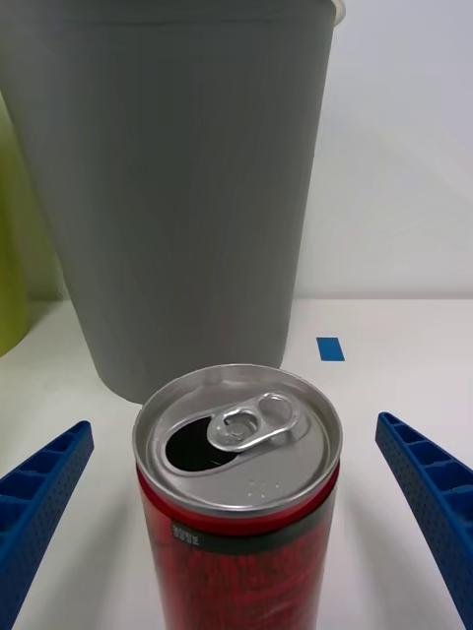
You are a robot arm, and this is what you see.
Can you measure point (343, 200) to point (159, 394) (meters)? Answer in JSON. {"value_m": 0.329}
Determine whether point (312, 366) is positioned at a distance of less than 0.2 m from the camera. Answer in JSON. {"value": false}
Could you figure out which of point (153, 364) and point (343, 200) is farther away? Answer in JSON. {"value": "point (343, 200)"}
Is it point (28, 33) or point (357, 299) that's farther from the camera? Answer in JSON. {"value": "point (357, 299)"}
